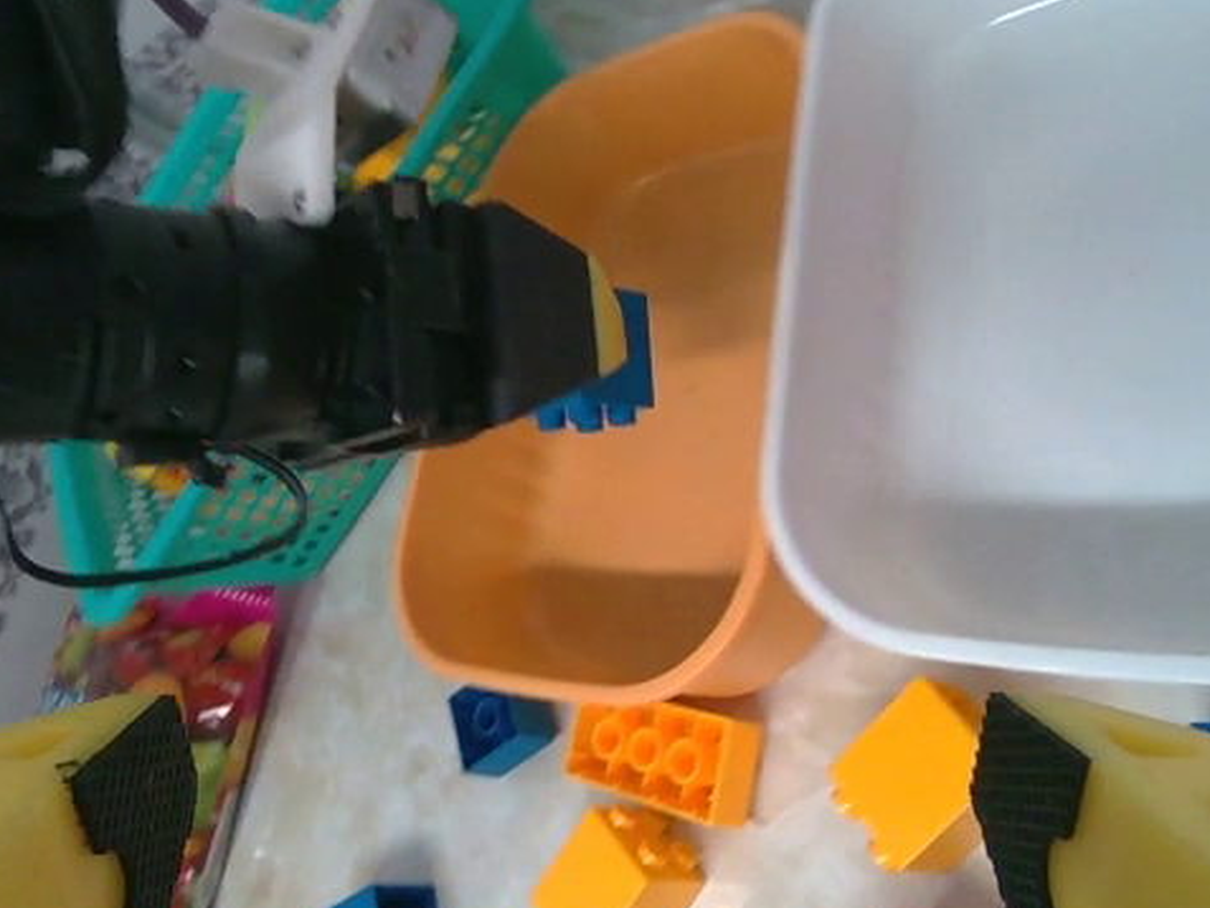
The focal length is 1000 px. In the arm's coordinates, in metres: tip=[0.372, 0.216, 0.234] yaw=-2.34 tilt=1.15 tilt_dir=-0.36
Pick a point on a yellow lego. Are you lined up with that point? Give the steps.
Yellow lego: pixel (904, 769)
Going straight down, the gripper lands at: (1197, 868)
Error right in the image ≈ -0.056 m
Error up in the image ≈ 0.025 m
Image right, in the arm's axes = (cos(yaw), sin(yaw)) = (cos(-2.34), sin(-2.34)) = (-0.696, -0.718)
Image up, in the arm's axes = (-sin(yaw), cos(yaw)) = (0.718, -0.696)
Move = error right * image right + error up * image up = -0.056 * (-0.696, -0.718) + 0.025 * (0.718, -0.696) = (0.057, 0.023) m
Goal = tip + move = (0.372, 0.216) + (0.057, 0.023) = (0.429, 0.239) m
Length of the move = sqrt(0.057^2 + 0.023^2) = 0.061 m
Lined up (within 0.02 m)? 0.061 >= 0.02, so no
